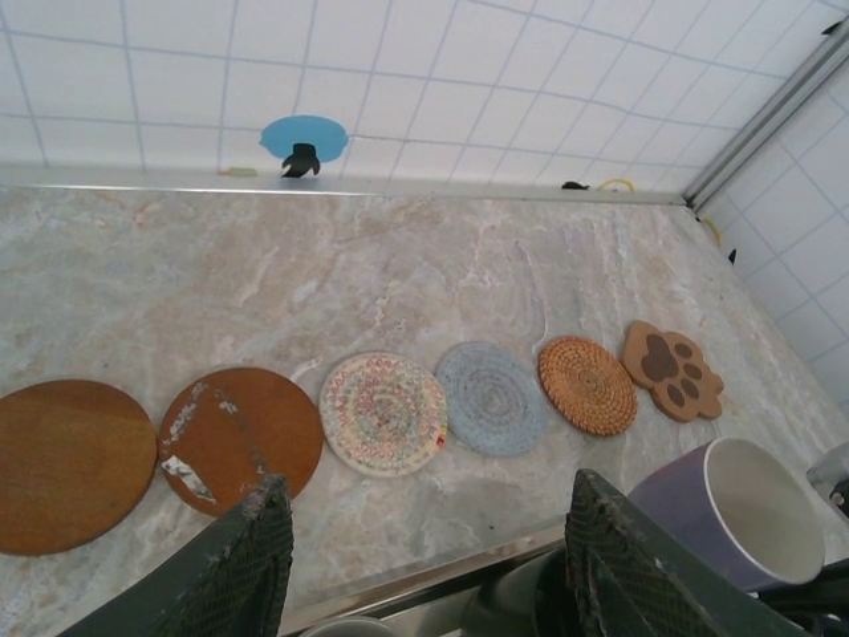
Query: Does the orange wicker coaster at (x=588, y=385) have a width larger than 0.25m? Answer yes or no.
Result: No
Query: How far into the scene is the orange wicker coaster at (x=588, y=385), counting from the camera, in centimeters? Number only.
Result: 50.2
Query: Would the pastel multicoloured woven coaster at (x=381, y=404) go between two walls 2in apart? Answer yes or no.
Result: No
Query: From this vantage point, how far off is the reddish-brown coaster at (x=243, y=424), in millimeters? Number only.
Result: 367
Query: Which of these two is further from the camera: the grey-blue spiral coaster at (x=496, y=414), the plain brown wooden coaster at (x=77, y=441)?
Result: grey-blue spiral coaster
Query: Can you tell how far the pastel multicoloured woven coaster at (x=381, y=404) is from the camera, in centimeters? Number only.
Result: 41.7
